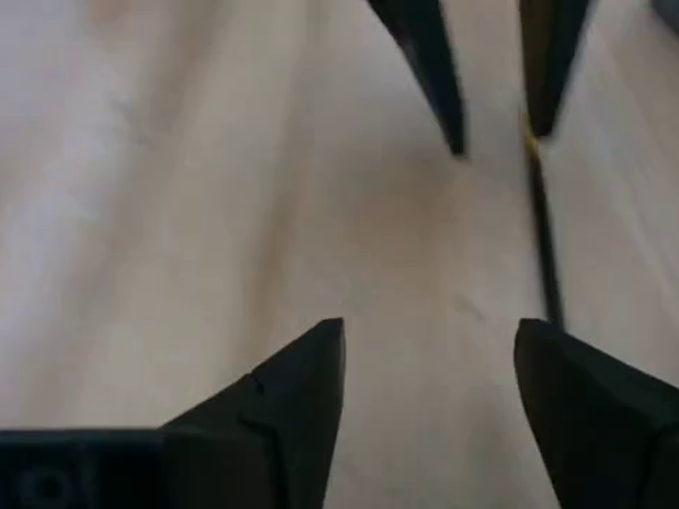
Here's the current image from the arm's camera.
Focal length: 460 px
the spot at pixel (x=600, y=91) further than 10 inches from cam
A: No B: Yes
A
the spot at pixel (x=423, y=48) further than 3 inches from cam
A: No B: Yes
B
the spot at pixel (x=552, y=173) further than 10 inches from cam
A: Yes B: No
B
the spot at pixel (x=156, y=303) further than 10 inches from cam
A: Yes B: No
B
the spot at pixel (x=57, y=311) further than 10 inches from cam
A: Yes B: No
B
